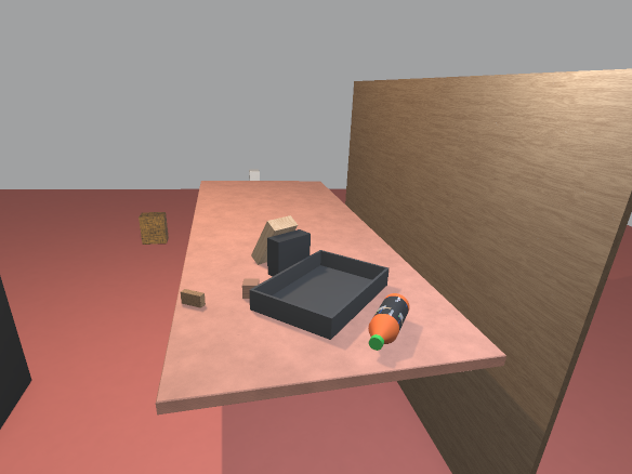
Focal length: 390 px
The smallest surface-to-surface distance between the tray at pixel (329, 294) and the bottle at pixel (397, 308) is 5 centimetres.
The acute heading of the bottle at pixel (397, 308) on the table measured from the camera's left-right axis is 65°.
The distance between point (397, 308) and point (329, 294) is 22 centimetres.
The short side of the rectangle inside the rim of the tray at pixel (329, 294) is 22 centimetres.
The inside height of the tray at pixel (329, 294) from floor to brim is 5 centimetres.
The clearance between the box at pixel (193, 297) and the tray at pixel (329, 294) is 11 centimetres.
